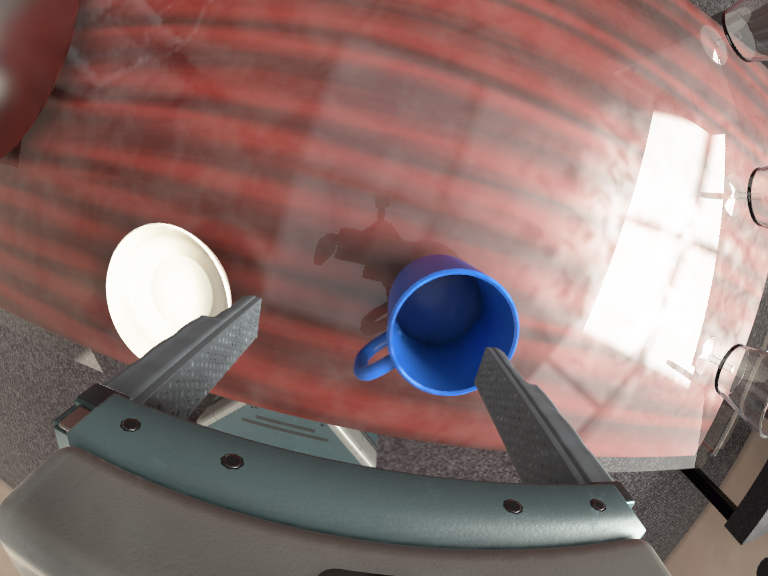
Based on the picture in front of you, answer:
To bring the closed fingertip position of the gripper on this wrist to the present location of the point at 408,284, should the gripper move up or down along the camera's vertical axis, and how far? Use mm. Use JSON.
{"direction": "up", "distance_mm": 33}

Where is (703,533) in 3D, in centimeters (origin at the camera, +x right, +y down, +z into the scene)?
(205.4, 157.8, 138.1)

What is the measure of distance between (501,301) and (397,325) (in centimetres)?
9.8

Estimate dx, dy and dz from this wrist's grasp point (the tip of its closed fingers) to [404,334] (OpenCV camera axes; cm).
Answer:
(2.5, 1.0, 11.6)

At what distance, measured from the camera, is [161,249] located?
0.301 meters

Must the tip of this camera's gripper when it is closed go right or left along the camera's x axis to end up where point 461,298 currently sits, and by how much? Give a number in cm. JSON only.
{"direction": "right", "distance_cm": 7.4}

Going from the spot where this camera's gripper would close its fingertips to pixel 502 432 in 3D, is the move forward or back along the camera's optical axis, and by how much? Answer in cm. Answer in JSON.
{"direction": "back", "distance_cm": 5.1}

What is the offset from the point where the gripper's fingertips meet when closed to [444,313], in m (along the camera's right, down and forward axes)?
(0.060, -0.009, 0.115)

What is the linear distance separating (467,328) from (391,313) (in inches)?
4.45

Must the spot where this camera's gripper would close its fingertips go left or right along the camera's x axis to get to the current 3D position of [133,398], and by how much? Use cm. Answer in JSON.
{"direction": "left", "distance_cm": 6.3}

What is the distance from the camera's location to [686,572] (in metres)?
1.343

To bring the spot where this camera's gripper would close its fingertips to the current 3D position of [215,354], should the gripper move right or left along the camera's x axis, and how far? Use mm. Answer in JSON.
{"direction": "left", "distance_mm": 62}

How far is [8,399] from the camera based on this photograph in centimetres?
126.0

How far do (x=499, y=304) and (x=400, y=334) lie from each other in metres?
0.087

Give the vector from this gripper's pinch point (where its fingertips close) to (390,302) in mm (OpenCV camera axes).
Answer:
(12, -20, 66)

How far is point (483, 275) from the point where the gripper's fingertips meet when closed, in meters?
0.084

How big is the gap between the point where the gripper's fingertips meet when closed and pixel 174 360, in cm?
11.5

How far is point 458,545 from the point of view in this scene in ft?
0.183

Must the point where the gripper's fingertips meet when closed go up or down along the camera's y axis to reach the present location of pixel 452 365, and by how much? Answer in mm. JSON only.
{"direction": "down", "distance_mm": 31}

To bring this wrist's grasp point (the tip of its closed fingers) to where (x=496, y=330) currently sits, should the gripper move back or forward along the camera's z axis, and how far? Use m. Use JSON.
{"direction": "forward", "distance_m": 0.070}
